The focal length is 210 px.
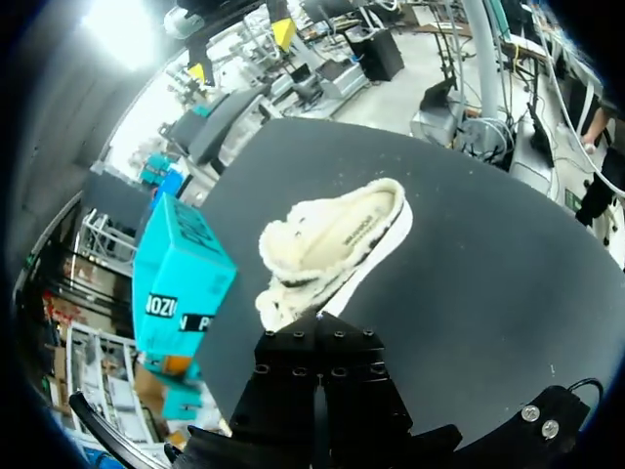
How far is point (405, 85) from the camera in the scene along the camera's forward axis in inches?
56.28

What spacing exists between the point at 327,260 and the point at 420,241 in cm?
12.3

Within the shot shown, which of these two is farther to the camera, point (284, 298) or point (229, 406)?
point (229, 406)

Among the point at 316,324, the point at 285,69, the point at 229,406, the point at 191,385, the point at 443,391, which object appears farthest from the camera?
the point at 285,69

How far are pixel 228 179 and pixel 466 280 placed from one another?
677 mm

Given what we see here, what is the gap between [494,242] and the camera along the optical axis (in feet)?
0.620

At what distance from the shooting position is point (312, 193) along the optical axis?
1.238 ft

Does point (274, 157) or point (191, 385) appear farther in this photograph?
point (191, 385)

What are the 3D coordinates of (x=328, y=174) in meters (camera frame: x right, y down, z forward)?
(0.019, -0.124, 0.375)

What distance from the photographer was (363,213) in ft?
0.884

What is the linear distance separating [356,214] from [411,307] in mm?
139

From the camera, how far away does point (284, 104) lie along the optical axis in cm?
237.3

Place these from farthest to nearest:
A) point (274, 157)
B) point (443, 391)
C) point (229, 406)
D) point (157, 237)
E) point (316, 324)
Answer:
1. point (157, 237)
2. point (274, 157)
3. point (229, 406)
4. point (443, 391)
5. point (316, 324)

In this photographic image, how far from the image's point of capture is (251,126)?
2323mm

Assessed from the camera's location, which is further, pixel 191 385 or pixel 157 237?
pixel 191 385

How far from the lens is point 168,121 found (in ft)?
10.630

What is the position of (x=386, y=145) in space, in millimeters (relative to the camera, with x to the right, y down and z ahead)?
(123, -173, 333)

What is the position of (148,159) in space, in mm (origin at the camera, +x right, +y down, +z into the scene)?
(-1519, -723, 1276)

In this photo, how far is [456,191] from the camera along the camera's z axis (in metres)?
0.239

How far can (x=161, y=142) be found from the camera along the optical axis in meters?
3.438

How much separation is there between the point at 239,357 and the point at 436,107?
129.2 cm

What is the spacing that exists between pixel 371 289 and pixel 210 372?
39.7cm

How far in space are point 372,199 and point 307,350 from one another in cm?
22.8
